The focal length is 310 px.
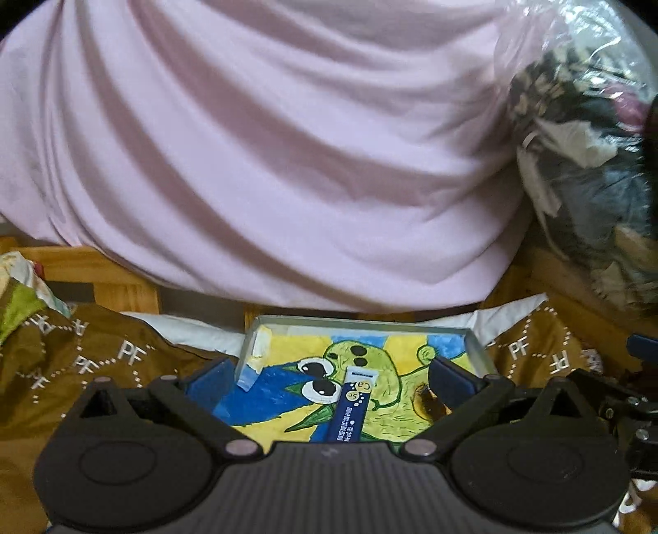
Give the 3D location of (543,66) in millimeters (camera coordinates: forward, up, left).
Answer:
(276, 322, -312)

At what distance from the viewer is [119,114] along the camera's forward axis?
0.30 m

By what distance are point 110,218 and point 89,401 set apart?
406 millimetres

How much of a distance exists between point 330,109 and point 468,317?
0.42 m

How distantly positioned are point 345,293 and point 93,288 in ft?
1.34

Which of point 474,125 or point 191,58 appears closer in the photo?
point 191,58

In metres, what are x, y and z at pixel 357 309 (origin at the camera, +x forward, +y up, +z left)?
(0.475, -0.037, -0.041)

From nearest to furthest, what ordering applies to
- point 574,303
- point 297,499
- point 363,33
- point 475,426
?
point 297,499 → point 475,426 → point 363,33 → point 574,303

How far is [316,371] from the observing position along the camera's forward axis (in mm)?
416

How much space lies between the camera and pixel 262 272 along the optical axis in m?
0.42

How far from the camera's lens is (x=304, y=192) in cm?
44.2

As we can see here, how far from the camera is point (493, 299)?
0.55 metres

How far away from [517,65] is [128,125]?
585 mm

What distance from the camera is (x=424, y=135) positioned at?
0.47 m

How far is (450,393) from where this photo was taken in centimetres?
11.2

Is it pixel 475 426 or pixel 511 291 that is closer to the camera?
pixel 475 426

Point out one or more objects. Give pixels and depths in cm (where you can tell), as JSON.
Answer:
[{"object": "dark blue stick pack", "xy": [351, 411], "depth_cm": 34.7}, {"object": "clear bag", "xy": [588, 164]}, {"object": "brown cloth", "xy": [99, 357], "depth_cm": 29.3}, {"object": "shallow tray", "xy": [356, 325], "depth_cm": 47.6}, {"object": "pink fabric", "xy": [267, 144], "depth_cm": 39.4}]

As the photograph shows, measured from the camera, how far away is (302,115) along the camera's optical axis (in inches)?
15.08
